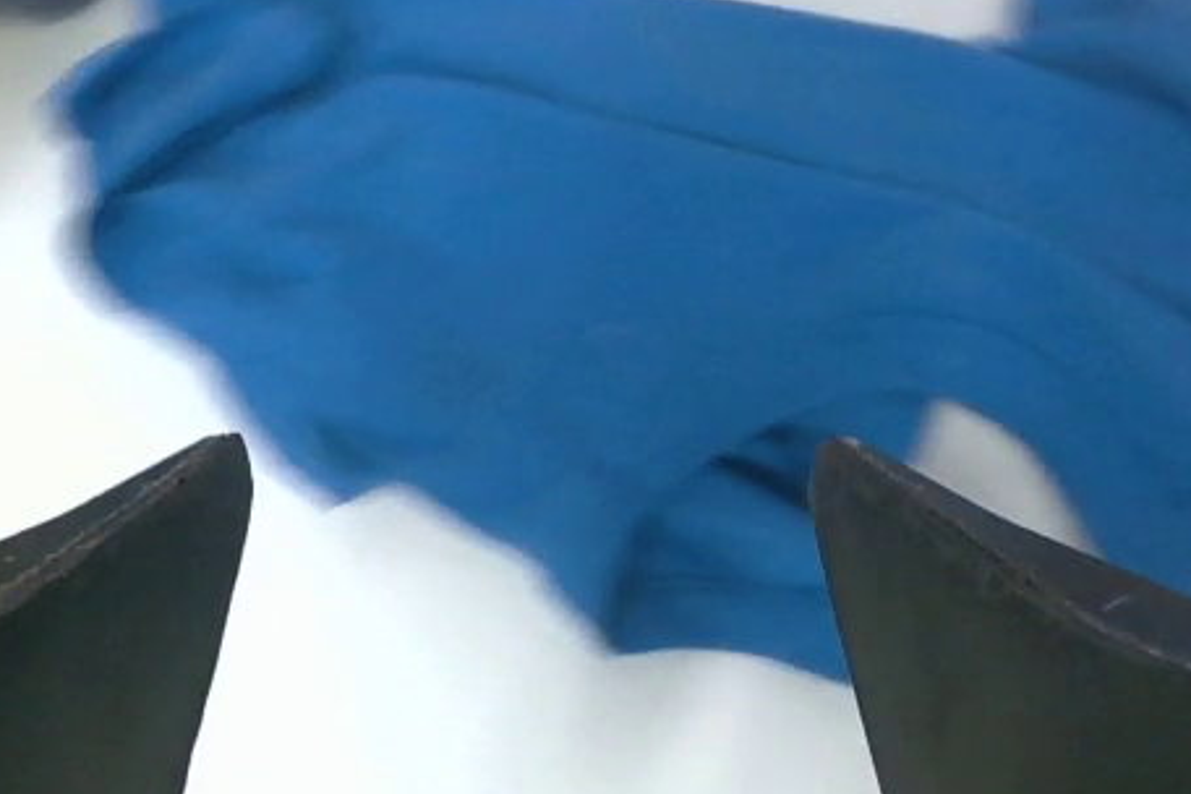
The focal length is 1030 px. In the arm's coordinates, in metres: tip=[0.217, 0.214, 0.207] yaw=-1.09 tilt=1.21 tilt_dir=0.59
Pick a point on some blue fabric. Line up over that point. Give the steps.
Blue fabric: pixel (555, 249)
Where the gripper would land: (692, 566)
Offset right in the image ≈ -0.037 m
Offset up in the image ≈ 0.100 m
Image right, in the arm's axes = (cos(yaw), sin(yaw)) = (cos(-1.09), sin(-1.09)) = (0.462, -0.887)
Image up, in the arm's axes = (-sin(yaw), cos(yaw)) = (0.887, 0.462)
Move = offset right × image right + offset up × image up = -0.037 × (0.462, -0.887) + 0.100 × (0.887, 0.462) = (0.072, 0.079) m
New position = tip + move = (0.217, 0.214) + (0.072, 0.079) = (0.289, 0.293) m
Length of the move = √(0.072² + 0.079²) = 0.107 m
Lined up to begin with (within 0.02 m)? 0.107 ≥ 0.02, so no
